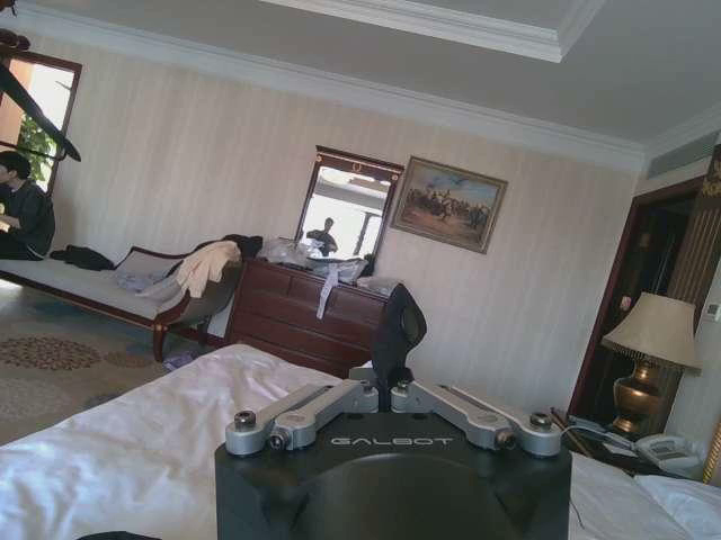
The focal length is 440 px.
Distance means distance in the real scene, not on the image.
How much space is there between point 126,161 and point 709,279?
174.22 inches

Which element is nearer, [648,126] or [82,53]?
[648,126]

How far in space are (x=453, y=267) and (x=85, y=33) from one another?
398.6cm

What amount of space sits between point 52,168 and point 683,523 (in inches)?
198.99

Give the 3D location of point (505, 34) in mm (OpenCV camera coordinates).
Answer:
(883, -1408, 2574)

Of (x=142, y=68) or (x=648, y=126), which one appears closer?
(x=648, y=126)

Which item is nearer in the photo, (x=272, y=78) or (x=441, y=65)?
(x=441, y=65)

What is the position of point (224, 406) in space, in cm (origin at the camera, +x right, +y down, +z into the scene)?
(-37.2, 38.2, 125.5)

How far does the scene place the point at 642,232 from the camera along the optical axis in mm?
3301

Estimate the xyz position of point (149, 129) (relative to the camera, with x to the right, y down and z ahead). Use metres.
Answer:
(-1.867, -1.300, 3.975)

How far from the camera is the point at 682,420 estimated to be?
218.5 cm

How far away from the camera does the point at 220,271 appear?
3063 mm

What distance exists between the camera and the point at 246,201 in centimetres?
385.7

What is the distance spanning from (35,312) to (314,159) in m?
2.53

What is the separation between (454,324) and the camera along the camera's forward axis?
3.64 m

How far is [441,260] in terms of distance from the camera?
3644 millimetres

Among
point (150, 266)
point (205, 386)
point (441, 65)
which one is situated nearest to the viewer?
point (205, 386)

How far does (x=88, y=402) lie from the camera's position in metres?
2.31

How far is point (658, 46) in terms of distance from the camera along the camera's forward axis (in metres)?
2.18

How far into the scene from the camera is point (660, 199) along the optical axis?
3.00m

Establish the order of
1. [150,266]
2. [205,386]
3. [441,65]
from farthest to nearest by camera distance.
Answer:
[150,266] → [441,65] → [205,386]

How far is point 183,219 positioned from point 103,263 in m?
0.81

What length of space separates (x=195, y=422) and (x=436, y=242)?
282.6cm
